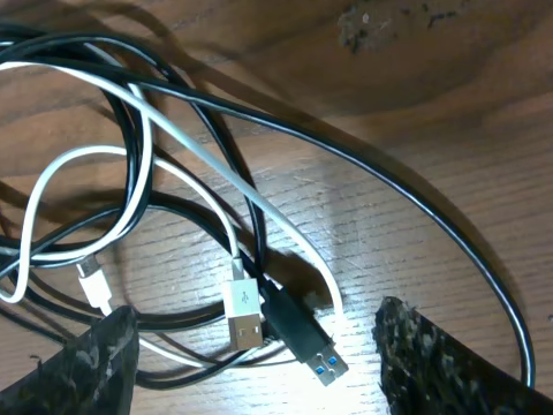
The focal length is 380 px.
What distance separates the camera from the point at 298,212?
0.153 meters

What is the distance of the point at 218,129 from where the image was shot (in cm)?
14.5

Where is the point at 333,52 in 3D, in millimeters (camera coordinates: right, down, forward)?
(20, -55, 134)

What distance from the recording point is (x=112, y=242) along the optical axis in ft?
0.514

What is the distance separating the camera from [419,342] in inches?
3.11

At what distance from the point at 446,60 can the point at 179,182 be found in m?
0.108

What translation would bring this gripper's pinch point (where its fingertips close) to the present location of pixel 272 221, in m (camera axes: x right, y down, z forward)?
(0.006, -0.028, 0.060)

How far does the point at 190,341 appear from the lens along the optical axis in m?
0.177

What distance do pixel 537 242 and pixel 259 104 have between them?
117 millimetres

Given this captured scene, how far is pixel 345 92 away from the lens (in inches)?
5.40

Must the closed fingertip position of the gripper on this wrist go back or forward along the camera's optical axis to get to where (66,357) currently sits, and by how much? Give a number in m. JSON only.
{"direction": "back", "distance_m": 0.028}

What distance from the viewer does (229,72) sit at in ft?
0.455

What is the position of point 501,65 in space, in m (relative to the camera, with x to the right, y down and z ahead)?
(0.075, -0.048, 0.130)

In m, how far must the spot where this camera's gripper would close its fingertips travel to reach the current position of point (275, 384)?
0.099

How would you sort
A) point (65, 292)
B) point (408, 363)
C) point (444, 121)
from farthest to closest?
point (65, 292)
point (444, 121)
point (408, 363)

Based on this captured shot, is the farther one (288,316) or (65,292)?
(65,292)

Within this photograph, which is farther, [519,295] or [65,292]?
[65,292]

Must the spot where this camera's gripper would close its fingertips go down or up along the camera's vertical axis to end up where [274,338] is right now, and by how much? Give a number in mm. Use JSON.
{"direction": "down", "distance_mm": 25}

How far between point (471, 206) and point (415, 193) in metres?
0.022

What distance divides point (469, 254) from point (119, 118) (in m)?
0.146

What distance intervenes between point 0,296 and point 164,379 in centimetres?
9.2

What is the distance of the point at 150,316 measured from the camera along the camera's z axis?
17.5 cm

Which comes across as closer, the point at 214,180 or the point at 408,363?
the point at 408,363

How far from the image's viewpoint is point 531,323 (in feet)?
0.516

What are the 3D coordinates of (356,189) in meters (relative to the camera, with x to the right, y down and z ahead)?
(0.031, -0.007, 0.147)

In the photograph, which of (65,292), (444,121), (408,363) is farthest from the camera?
(65,292)
